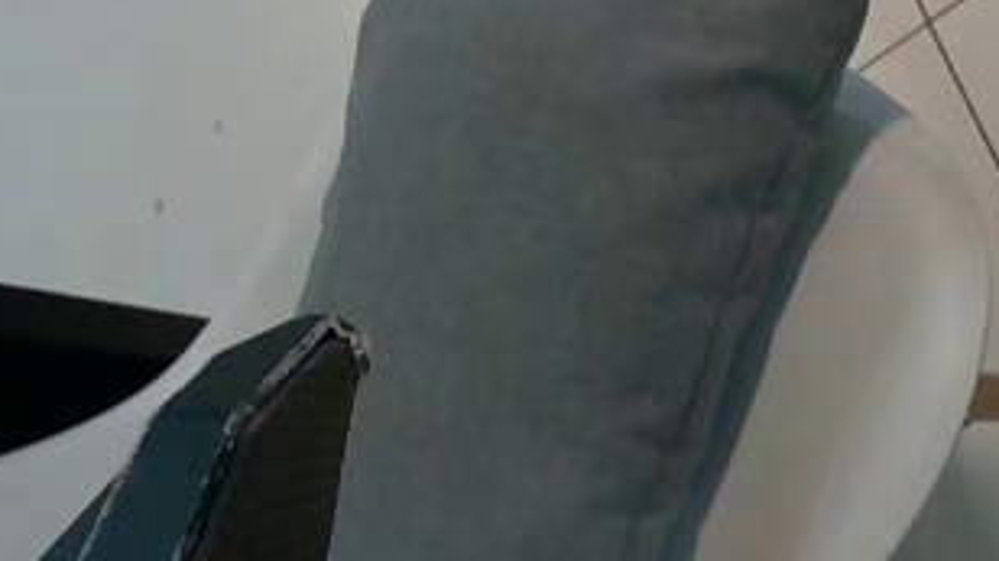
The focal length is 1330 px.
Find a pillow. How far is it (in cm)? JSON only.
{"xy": [591, 95], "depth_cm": 52.3}
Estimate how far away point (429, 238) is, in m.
0.559
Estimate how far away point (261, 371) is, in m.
0.093
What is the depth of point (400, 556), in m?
0.553
